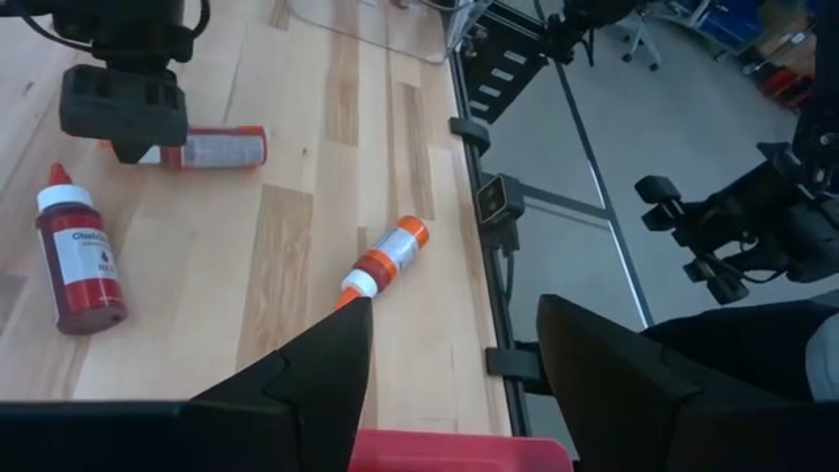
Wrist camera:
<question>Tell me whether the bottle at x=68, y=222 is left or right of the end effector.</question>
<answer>left</answer>
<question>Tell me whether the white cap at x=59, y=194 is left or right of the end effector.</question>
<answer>left</answer>
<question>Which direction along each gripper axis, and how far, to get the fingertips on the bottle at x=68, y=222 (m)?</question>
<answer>left: 0.234 m, down: 0.024 m and forward: 0.156 m</answer>
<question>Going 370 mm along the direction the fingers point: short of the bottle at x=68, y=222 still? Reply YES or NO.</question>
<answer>NO</answer>
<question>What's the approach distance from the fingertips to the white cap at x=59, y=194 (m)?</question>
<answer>approx. 0.170 m</answer>
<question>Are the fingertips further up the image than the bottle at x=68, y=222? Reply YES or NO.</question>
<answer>NO</answer>
